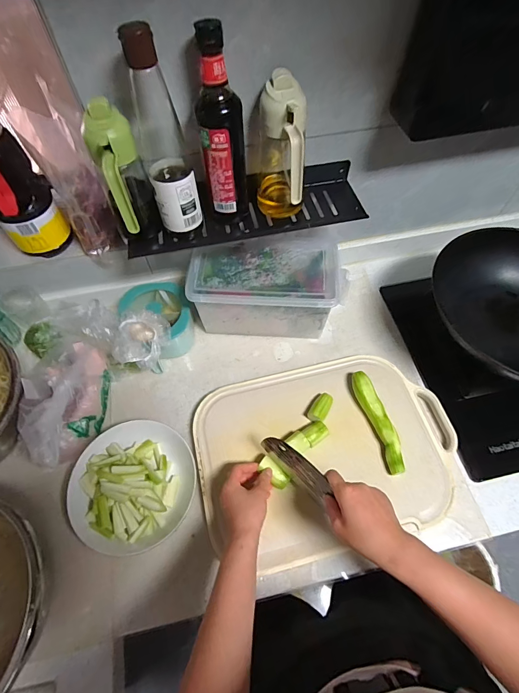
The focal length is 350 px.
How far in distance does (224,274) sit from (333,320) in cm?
26.5

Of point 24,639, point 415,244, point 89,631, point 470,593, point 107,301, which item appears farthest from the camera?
point 415,244

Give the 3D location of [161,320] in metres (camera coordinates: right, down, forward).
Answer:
(-0.169, -0.045, 0.605)

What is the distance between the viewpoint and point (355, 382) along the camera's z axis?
63.4cm

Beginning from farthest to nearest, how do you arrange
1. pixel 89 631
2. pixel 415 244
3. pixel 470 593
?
pixel 415 244 > pixel 89 631 > pixel 470 593

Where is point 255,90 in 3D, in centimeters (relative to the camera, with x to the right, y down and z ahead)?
(-0.5, -34.1, 46.7)

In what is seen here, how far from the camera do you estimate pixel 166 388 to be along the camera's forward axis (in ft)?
2.25

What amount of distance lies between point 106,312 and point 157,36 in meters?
0.42

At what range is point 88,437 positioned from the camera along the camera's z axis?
1.997ft

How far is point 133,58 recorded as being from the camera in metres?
0.37

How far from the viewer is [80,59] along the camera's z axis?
406mm

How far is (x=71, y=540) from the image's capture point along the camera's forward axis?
0.56 meters

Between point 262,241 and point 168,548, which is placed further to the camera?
point 262,241

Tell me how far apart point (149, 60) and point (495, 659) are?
0.68 m

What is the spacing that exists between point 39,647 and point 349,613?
43.2cm

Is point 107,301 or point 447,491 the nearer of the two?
point 447,491

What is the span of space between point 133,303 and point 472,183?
0.72 m

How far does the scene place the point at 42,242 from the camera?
24.09 inches

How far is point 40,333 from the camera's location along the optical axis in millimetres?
667

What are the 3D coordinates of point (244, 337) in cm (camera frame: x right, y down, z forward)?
(-3.1, -2.0, 73.3)

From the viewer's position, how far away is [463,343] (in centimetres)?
55.5

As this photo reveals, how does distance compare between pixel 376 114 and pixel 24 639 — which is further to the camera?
pixel 376 114

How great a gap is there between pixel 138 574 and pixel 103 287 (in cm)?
52.7
